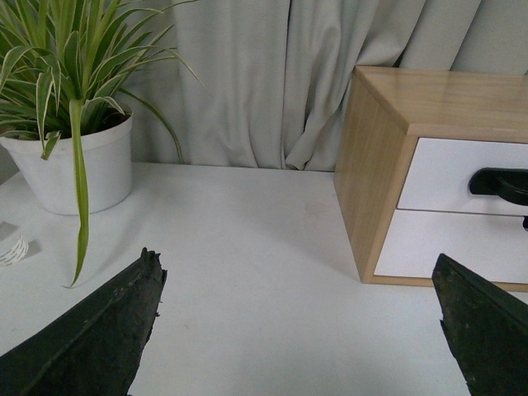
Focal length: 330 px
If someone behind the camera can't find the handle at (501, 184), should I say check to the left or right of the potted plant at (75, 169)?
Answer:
Right.
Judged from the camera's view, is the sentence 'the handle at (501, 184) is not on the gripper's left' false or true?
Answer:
True.
